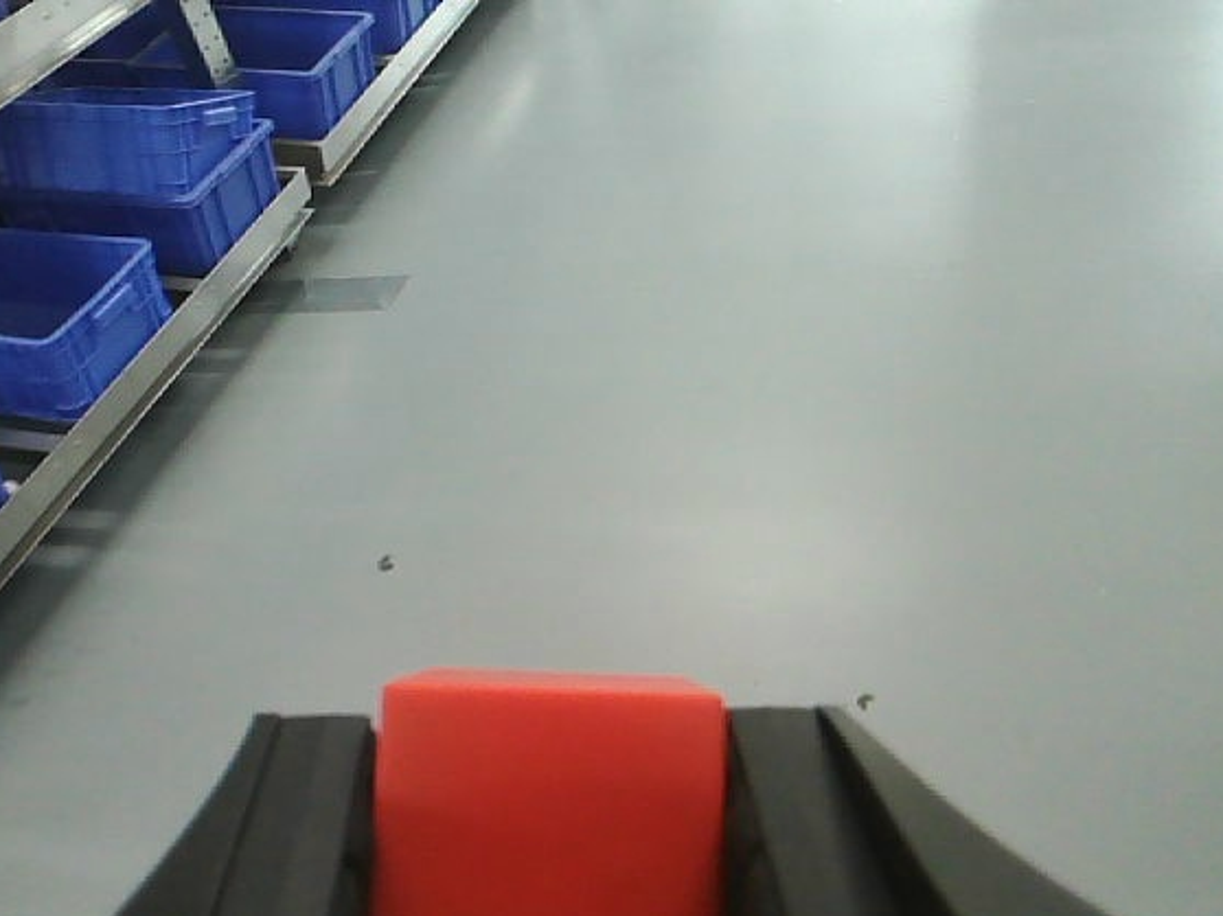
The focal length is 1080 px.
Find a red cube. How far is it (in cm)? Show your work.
Position in the image: (549, 855)
Endpoints: (375, 854), (724, 866)
Apparent span = √((724 - 375)² + (866 - 854)²) = 349 px
Physical span ≈ 3.5 cm
Distance from the camera = focal length × physical span / apparent span = 1080 × 3.5 / 349 = 10.8 cm
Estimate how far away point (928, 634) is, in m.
1.324
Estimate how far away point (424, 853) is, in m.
0.109
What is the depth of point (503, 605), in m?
1.538
